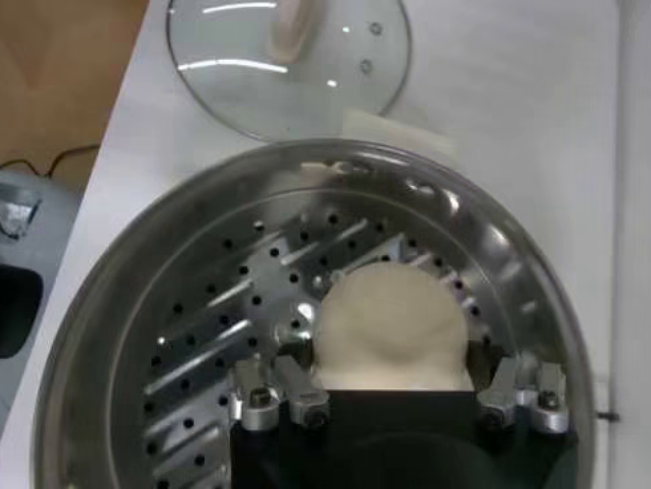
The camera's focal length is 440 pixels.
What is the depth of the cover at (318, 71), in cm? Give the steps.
True size ~ 25.1 cm
Edges: (178, 71), (408, 71)
Size in pixels = 408 - 178 = 230 px
Distance from the camera = focal length * true size / size in pixels = 440 * 25.1 / 230 = 48.0 cm
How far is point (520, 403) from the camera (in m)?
0.161
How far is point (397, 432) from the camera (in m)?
0.144
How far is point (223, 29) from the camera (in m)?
0.476
